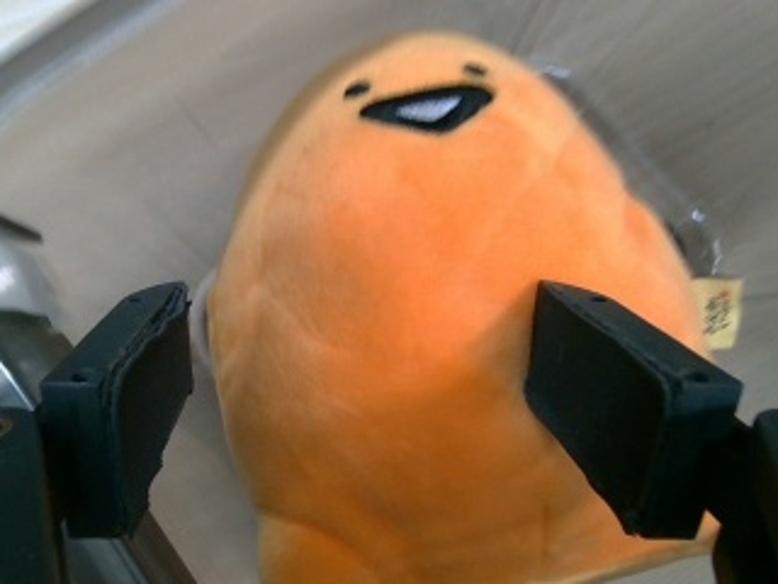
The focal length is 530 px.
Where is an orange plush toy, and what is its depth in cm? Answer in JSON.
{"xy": [446, 329], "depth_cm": 9.1}
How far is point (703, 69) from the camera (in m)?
0.233
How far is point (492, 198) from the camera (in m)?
0.092
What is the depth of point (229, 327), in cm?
11.0
